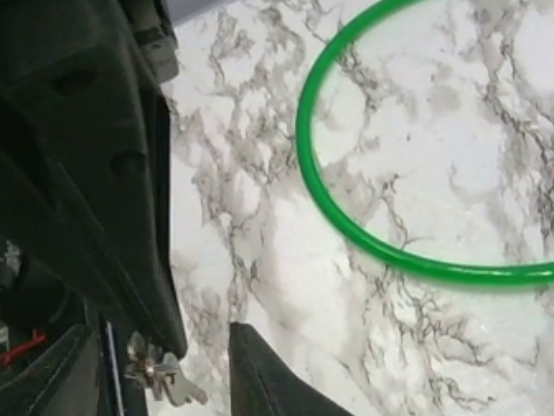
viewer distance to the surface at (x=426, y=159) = 48.5 centimeters.
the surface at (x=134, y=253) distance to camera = 15.6 centimeters.
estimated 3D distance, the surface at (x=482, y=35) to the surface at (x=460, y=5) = 3.6 centimeters.
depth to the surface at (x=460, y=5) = 54.2 centimeters.
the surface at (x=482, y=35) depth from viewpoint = 52.2 centimeters.
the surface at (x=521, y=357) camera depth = 40.1 centimeters.
